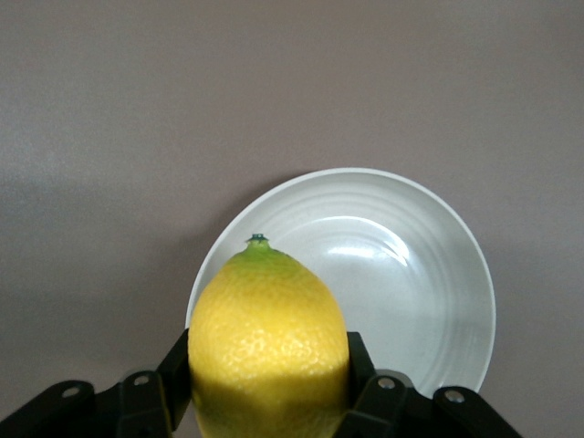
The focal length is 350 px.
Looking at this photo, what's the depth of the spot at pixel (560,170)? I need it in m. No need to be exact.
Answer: Roughly 0.27 m from the viewpoint.
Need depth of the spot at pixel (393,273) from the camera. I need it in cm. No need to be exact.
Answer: 23 cm.
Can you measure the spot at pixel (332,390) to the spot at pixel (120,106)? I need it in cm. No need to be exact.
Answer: Roughly 19 cm in a straight line.
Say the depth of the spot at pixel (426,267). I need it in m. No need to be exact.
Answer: I'd say 0.24 m.
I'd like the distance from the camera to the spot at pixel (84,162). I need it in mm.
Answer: Estimated at 205 mm.
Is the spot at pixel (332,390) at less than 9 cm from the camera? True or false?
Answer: false
